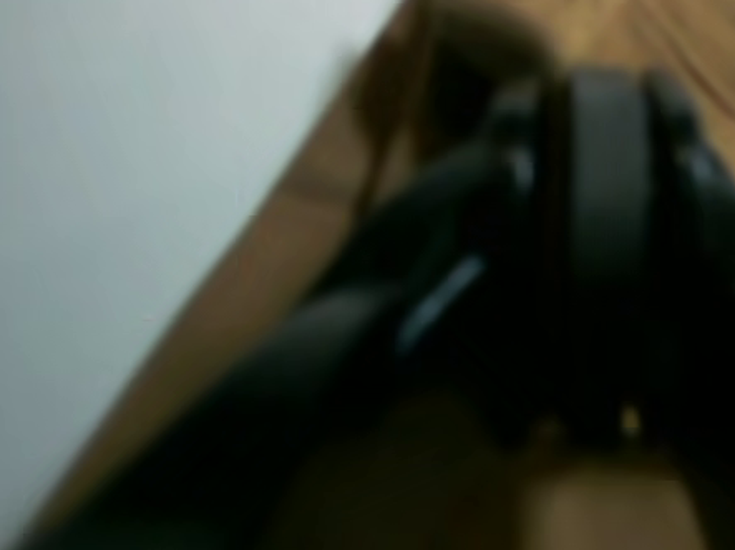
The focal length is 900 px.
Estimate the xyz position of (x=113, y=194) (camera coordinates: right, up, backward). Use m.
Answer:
(-0.035, 0.012, -0.138)

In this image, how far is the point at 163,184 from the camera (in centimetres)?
13.9

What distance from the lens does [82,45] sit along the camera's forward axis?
142 millimetres

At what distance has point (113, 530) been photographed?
0.063 meters

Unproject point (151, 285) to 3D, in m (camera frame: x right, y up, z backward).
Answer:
(-0.029, -0.001, -0.136)

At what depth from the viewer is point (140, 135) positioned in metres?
0.140

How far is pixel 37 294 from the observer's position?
0.136 meters

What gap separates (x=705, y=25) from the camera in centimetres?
13.2

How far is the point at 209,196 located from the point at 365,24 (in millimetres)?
36

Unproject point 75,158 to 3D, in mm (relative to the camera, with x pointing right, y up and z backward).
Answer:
(-40, 17, -139)

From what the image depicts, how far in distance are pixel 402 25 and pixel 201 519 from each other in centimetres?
9.7

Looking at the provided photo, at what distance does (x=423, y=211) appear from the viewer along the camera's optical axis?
0.092 meters

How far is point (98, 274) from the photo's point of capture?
0.447ft

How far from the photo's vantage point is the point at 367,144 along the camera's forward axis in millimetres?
136

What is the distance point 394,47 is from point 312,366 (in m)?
0.079
